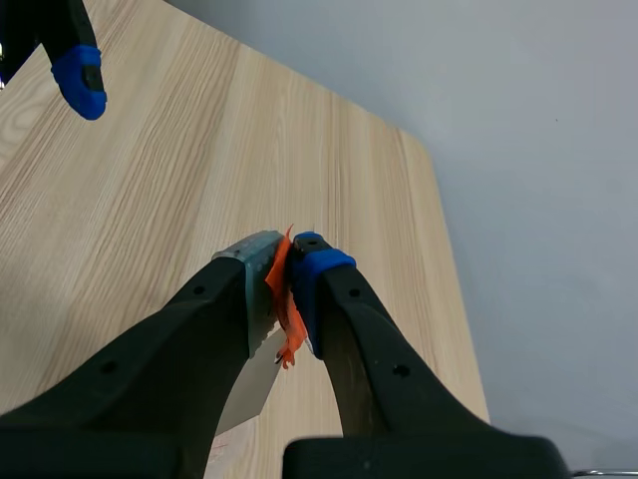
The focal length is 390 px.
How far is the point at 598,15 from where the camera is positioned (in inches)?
21.37

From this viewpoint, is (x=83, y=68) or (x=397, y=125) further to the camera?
(x=397, y=125)

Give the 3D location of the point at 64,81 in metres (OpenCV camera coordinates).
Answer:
(-0.114, -0.068, 0.168)

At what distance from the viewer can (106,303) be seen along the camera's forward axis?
31.8 centimetres

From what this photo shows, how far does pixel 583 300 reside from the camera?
2.532 ft

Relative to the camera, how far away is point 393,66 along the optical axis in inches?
28.26

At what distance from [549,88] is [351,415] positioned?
0.704 m

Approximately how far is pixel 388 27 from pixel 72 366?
68.4 centimetres

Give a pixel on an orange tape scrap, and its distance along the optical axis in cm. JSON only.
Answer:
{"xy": [284, 310], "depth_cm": 12.3}

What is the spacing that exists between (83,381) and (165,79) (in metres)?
0.507

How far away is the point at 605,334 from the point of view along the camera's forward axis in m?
0.783

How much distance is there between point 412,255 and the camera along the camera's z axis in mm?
560

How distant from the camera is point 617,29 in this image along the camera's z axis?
541 mm

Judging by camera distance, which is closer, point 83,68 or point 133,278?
point 83,68

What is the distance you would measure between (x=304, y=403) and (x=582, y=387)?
813mm

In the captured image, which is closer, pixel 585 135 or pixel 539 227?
pixel 585 135

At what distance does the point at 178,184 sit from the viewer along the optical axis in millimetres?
416

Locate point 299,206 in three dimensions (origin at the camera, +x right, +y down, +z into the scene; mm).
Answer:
(-33, -39, 494)
